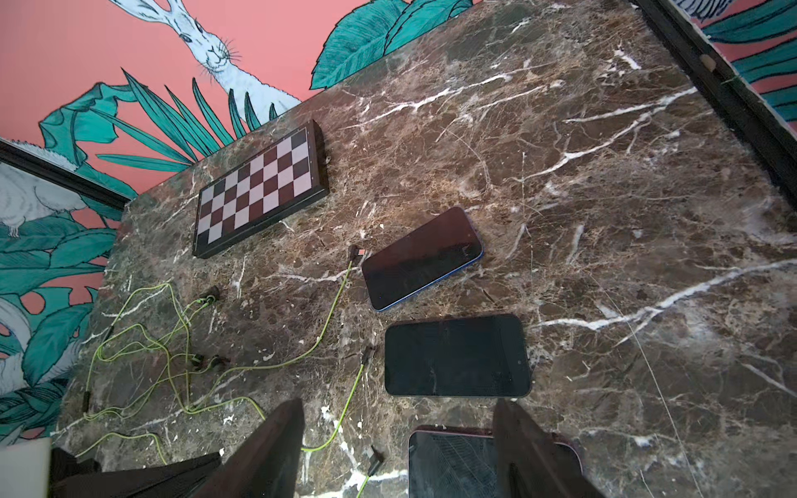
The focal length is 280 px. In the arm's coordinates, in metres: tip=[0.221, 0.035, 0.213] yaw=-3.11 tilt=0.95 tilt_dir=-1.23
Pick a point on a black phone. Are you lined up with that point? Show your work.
Black phone: pixel (460, 357)
Where the gripper would land, going straight down: (481, 400)
Error right in the picture ≈ -0.016 m
Error up in the picture ≈ 0.037 m
Picture right, in the arm's axes = (cos(yaw), sin(yaw)) = (cos(-3.11), sin(-3.11)) = (-1.000, -0.032)
Picture up, in the arm's axes = (-sin(yaw), cos(yaw)) = (0.032, -1.000)
Move = error right × picture right + error up × picture up = -0.016 × (-1.000, -0.032) + 0.037 × (0.032, -1.000) = (0.017, -0.036) m
Target = tip + move = (0.221, 0.035) + (0.017, -0.036) = (0.238, -0.001) m
Length of the move = √(0.017² + (-0.036)²) = 0.040 m
Lined up (within 0.02 m)? 0.040 ≥ 0.02, so no
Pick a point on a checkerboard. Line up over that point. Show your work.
Checkerboard: pixel (278, 182)
Where the gripper would land, going straight down: (481, 400)
Error right in the picture ≈ -0.288 m
Error up in the picture ≈ 0.301 m
Picture right, in the arm's axes = (cos(yaw), sin(yaw)) = (cos(-3.11), sin(-3.11)) = (-1.000, -0.032)
Picture up, in the arm's axes = (-sin(yaw), cos(yaw)) = (0.032, -1.000)
Move = error right × picture right + error up × picture up = -0.288 × (-1.000, -0.032) + 0.301 × (0.032, -1.000) = (0.298, -0.292) m
Target = tip + move = (0.221, 0.035) + (0.298, -0.292) = (0.519, -0.257) m
Length of the move = √(0.298² + (-0.292)²) = 0.417 m
Lined up to begin with (within 0.02 m)? 0.417 ≥ 0.02, so no
